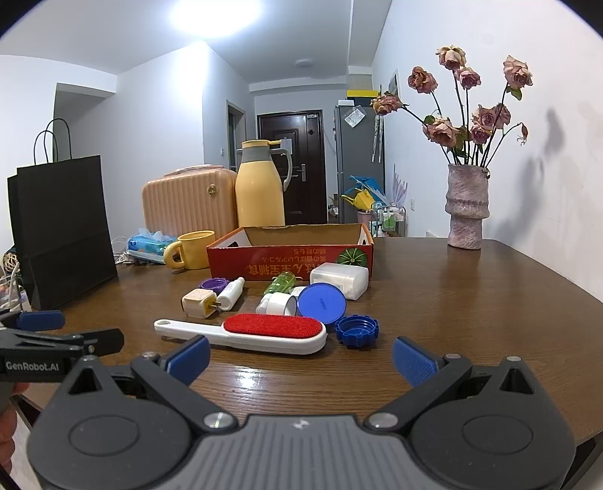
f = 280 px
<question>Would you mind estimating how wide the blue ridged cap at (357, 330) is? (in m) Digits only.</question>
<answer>0.052</answer>
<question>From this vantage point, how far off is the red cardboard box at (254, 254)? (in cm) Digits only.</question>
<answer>53.1</answer>
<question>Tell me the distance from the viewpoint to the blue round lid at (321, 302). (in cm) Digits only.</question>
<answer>37.8</answer>
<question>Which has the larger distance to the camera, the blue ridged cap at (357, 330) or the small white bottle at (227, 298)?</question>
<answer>small white bottle</answer>
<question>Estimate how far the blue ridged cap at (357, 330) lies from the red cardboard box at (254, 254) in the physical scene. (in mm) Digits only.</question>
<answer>271</answer>
